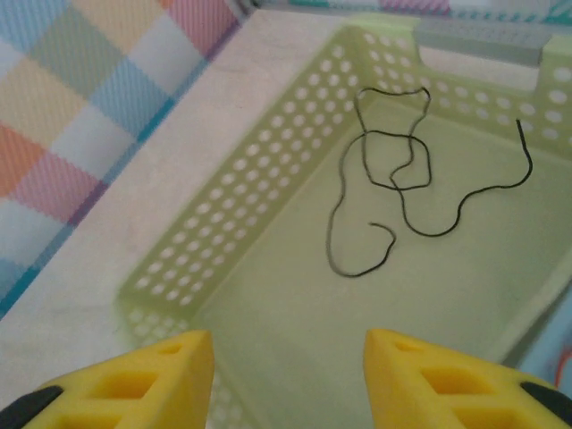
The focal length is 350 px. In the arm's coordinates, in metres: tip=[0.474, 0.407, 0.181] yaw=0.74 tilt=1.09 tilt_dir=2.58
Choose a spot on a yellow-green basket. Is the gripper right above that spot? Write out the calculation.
Yellow-green basket: pixel (268, 179)
Going straight down, the gripper lands at: (403, 397)
Offset right in the image ≈ -0.075 m
Offset up in the image ≈ 0.167 m
Image right, in the arm's axes = (cos(yaw), sin(yaw)) = (cos(0.74), sin(0.74)) = (0.738, 0.674)
Image up, in the arm's axes = (-sin(yaw), cos(yaw)) = (-0.674, 0.738)
Move = offset right · image right + offset up · image up = -0.075 · (0.738, 0.674) + 0.167 · (-0.674, 0.738) = (-0.168, 0.073) m
Target = tip + move = (0.474, 0.407) + (-0.168, 0.073) = (0.306, 0.480) m
Distance to move = √((-0.168)² + 0.073²) = 0.183 m
Lined up (within 0.02 m)? 0.183 ≥ 0.02, so no
